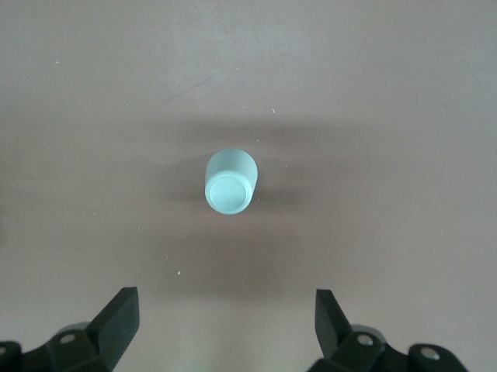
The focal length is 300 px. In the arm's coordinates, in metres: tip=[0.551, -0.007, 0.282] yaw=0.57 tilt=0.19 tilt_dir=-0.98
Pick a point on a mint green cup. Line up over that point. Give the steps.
Mint green cup: at (229, 181)
Going straight down, the gripper lands at: (238, 187)
Error right in the image ≈ -0.010 m
Error up in the image ≈ 0.007 m
Image right, in the arm's axes = (cos(yaw), sin(yaw)) = (cos(0.57), sin(0.57)) = (0.842, 0.540)
Image up, in the arm's axes = (-sin(yaw), cos(yaw)) = (-0.540, 0.842)
Move = error right × image right + error up × image up = -0.010 × (0.842, 0.540) + 0.007 × (-0.540, 0.842) = (-0.012, 0.000) m
New position = tip + move = (0.551, -0.007) + (-0.012, 0.000) = (0.539, -0.007) m
Distance to move = √((-0.012)² + 0.000²) = 0.012 m
Already lined up (within 0.02 m)? 0.012 < 0.02, so yes
